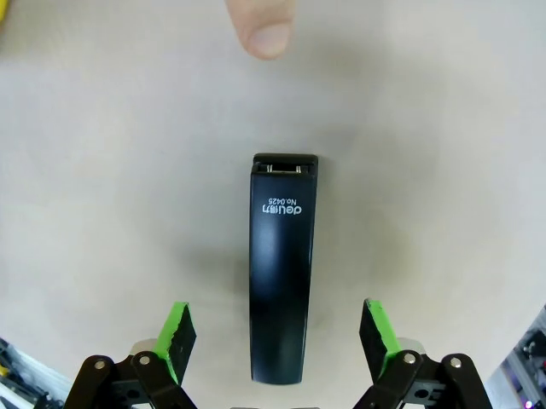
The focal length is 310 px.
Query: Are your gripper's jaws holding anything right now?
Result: No, they're empty.
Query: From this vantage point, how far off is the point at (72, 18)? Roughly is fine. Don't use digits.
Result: Thirteen centimetres
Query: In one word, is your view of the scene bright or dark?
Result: Bright
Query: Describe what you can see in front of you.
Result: A black deli stapler lies on a pale, plain surface, between and beyond my two open black jaws with green pads. A person's fingertip reaches in from the top edge. Bits of other equipment are partly visible at the lower corners.
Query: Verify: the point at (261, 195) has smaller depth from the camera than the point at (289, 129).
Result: Yes
